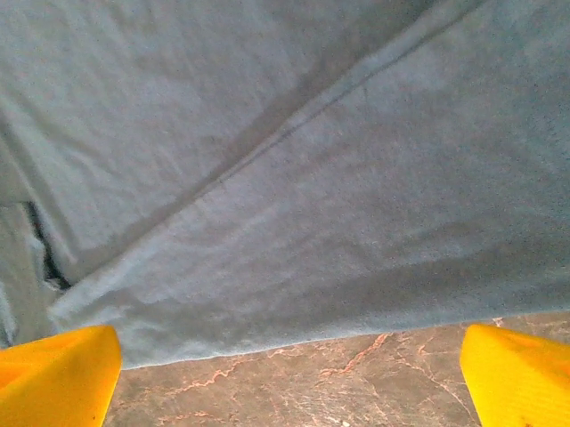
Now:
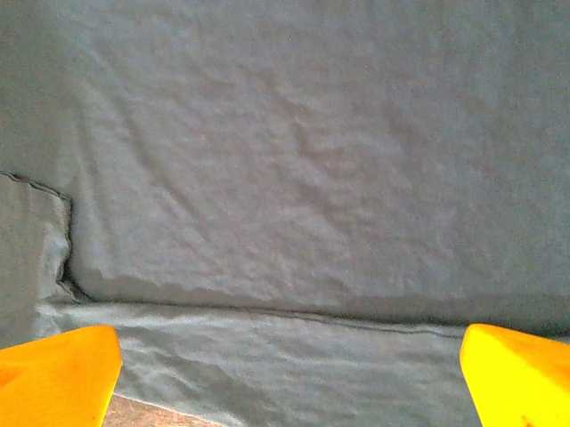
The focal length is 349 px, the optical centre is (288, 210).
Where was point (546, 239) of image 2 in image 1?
[399, 155]
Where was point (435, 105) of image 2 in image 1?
[243, 54]
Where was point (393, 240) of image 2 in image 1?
[265, 210]
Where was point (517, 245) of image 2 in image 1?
[374, 173]
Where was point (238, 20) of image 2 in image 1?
[83, 51]
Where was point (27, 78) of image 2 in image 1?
out of view
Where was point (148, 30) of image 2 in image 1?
[37, 91]
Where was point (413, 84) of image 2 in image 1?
[218, 42]
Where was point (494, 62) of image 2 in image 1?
out of view
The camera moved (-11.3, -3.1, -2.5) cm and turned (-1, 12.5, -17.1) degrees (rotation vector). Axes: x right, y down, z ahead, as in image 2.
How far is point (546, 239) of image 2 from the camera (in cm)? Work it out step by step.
Same point in image 1: (399, 155)
Lens distortion: small
Corrected for the turn = (399, 155) rotated by (1, -12.5, 17.1) degrees = (332, 174)
Disparity in x = 332 - 546 = -214 px
Pixels from centre = 332 - 288 = 44 px
Depth = (focal length * move right - pixels from centre * move ahead) / disparity = (349 * (-11.3) - 44 * (-2.5)) / (-214) = (-3943.7 - (-110)) / (-214) = -3833.7 / (-214) = 17.9 cm
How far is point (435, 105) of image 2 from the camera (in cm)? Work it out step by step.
Same point in image 1: (243, 54)
Lens distortion: small
Corrected for the turn = (243, 54) rotated by (1, -12.5, 17.1) degrees = (215, 22)
Disparity in x = 215 - 435 = -220 px
Pixels from centre = 215 - 288 = -73 px
Depth = (focal length * move right - pixels from centre * move ahead) / disparity = (349 * (-11.3) - (-73) * (-2.5)) / (-220) = (-3943.7 - 182.5) / (-220) = -4126.2 / (-220) = 18.8 cm
